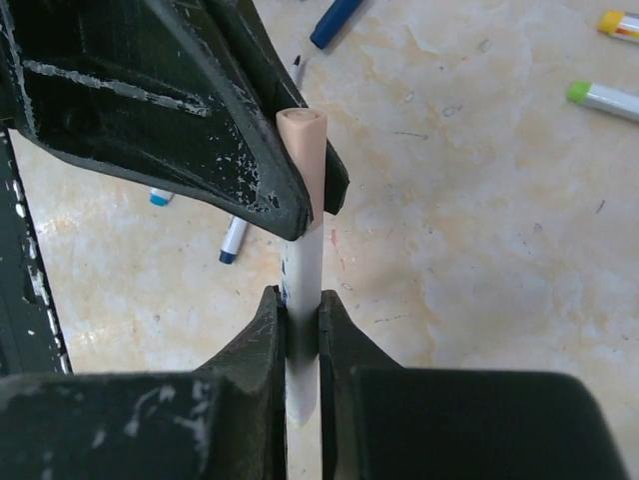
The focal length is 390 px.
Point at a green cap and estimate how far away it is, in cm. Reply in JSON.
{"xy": [579, 92], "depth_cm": 19.3}
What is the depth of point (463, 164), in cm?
21.6
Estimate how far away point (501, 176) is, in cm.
21.1
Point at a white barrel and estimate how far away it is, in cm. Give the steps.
Position in the image: (304, 265)
Edge pixels: (280, 266), (322, 265)
Apparent size = √((322 − 280)² + (266 − 265)²) = 42 px
Actual size ≈ 1.3 cm
Depth = focal length × actual size ÷ apparent size = 390 × 1.3 ÷ 42 = 12.1 cm
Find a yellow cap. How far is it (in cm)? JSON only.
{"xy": [611, 20], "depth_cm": 19.0}
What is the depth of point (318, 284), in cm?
12.1
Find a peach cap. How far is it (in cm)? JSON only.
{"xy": [302, 144], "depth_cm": 8.9}
